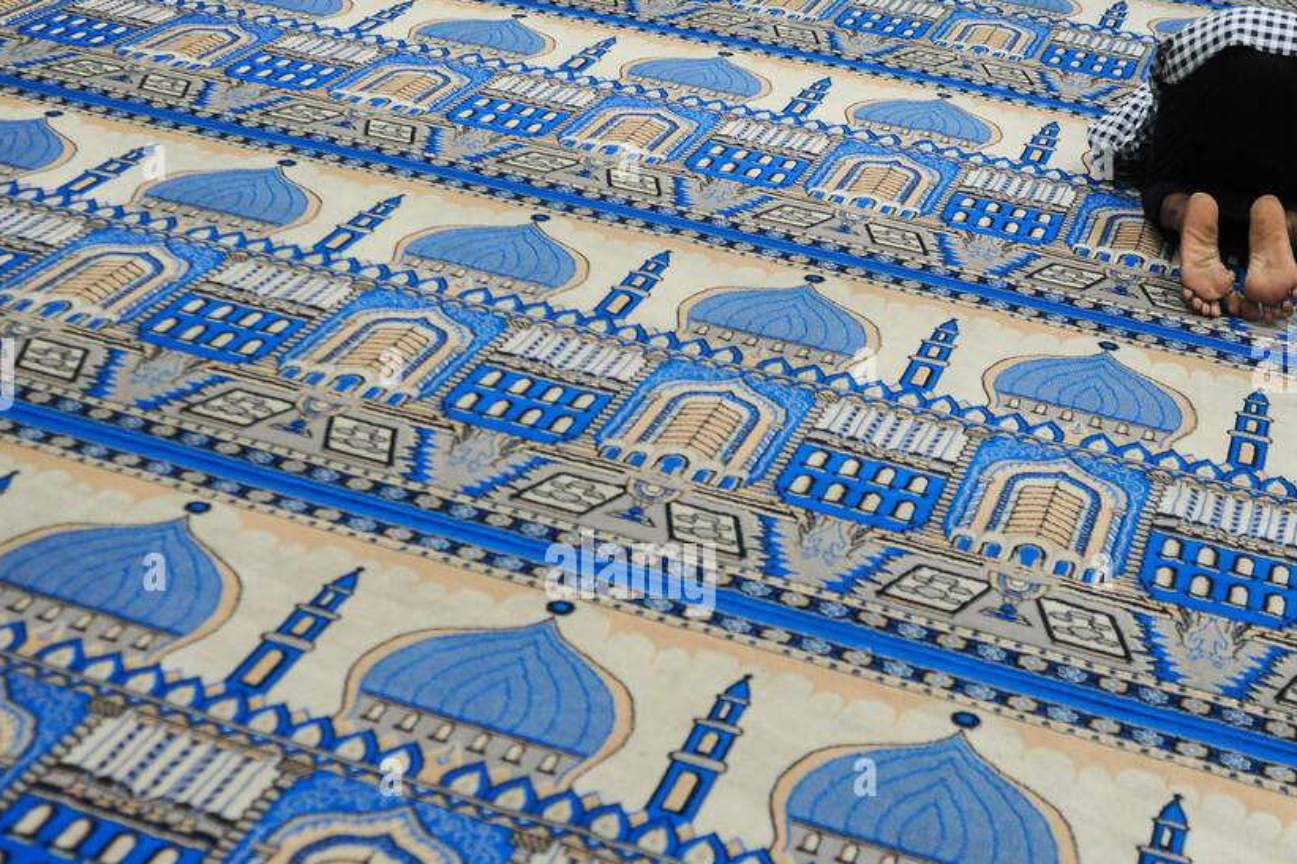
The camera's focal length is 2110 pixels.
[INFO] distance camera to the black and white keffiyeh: 3.9 m
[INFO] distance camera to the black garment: 4.0 m
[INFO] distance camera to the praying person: 4.0 m
